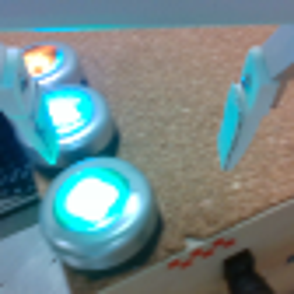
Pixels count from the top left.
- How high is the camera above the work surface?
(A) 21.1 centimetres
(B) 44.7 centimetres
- A
